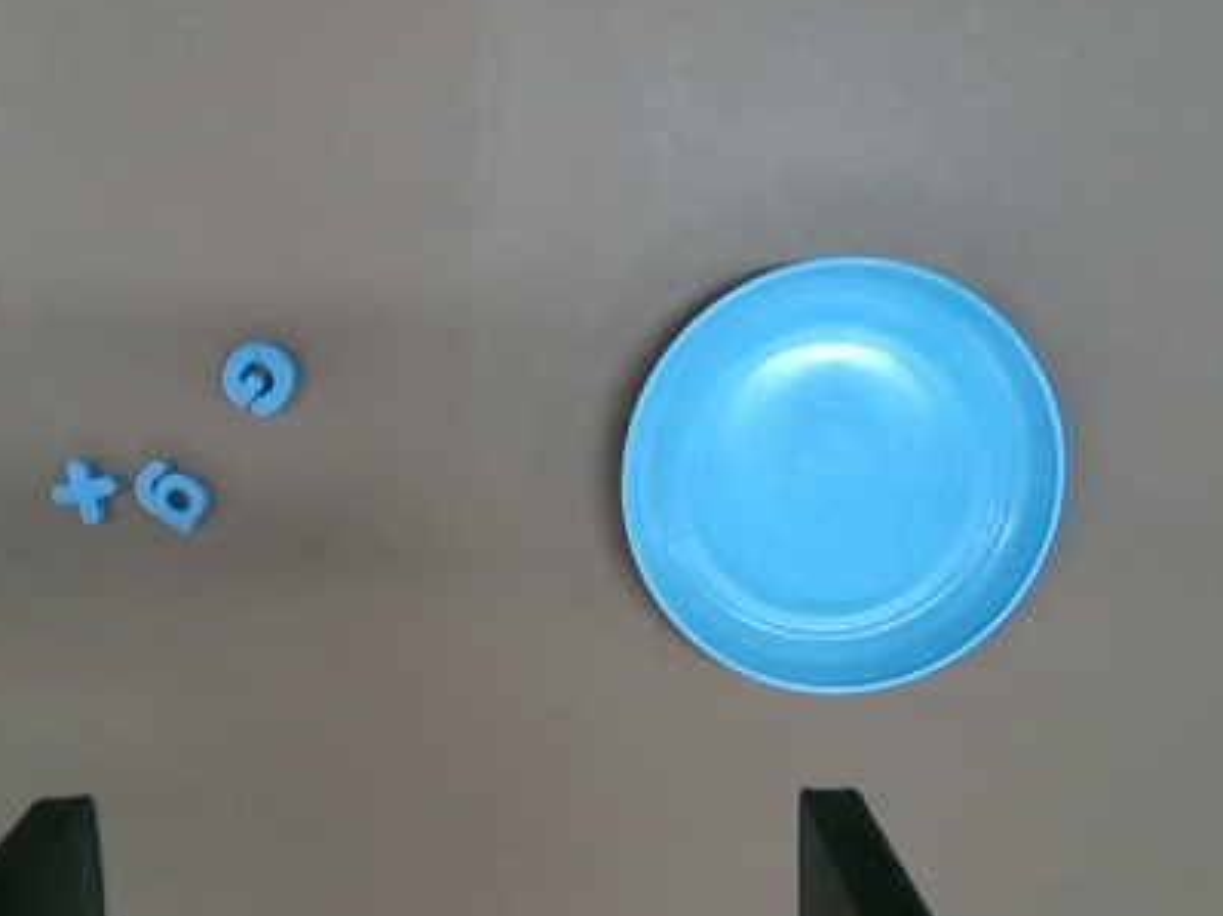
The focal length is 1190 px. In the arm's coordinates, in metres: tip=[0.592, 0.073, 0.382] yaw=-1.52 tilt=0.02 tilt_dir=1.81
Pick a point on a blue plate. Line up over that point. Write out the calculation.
Blue plate: pixel (844, 454)
Going straight down, the gripper lands at: (511, 411)
Offset right in the image ≈ 0.152 m
Offset up in the image ≈ -0.023 m
Image right, in the arm's axes = (cos(yaw), sin(yaw)) = (cos(-1.52), sin(-1.52)) = (0.051, -0.999)
Image up, in the arm's axes = (-sin(yaw), cos(yaw)) = (0.999, 0.051)
Move = offset right * image right + offset up * image up = 0.152 * (0.051, -0.999) + (-0.023) * (0.999, 0.051) = (-0.015, -0.153) m
Goal = tip + move = (0.592, 0.073) + (-0.015, -0.153) = (0.577, -0.080) m
Distance to move = sqrt((-0.015)^2 + (-0.153)^2) = 0.154 m
Already lined up (within 0.02 m)? 0.154 >= 0.02, so no
